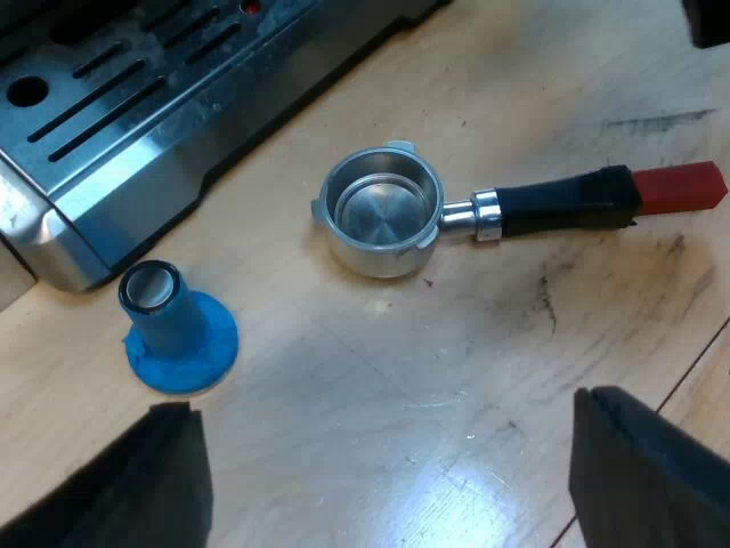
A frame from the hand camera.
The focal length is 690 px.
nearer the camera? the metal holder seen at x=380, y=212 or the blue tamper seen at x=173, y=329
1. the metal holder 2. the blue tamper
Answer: 2
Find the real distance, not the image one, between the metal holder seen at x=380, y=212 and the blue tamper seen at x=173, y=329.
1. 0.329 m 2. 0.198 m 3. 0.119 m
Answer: 3
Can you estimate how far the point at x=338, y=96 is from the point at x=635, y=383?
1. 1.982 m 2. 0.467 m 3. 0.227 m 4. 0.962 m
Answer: 3
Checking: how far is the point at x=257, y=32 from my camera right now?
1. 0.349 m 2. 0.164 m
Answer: 1
